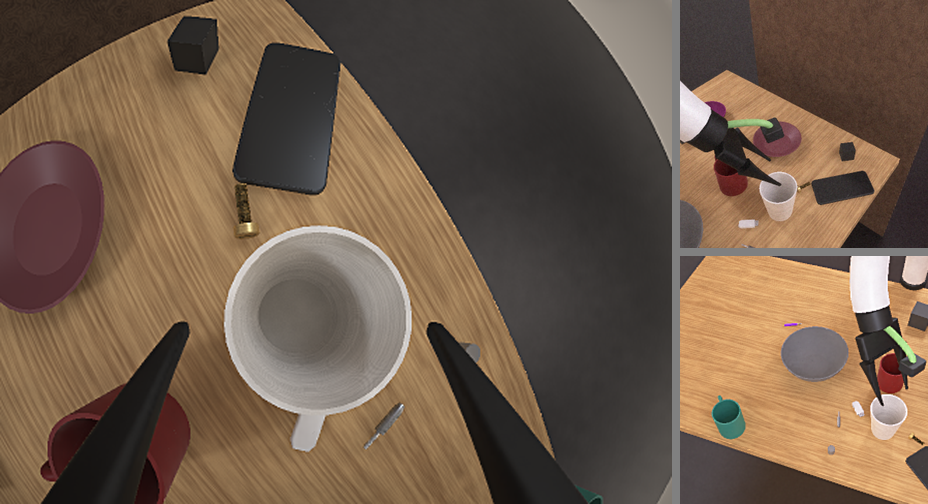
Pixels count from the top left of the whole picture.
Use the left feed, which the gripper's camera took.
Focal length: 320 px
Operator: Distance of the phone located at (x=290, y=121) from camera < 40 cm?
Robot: Yes
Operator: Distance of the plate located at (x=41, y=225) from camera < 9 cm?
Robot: No
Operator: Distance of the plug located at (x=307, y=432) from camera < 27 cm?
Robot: Yes
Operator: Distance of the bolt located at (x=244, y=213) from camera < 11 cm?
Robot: No
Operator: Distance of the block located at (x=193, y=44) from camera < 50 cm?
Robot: Yes
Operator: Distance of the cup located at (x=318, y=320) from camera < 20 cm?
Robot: No
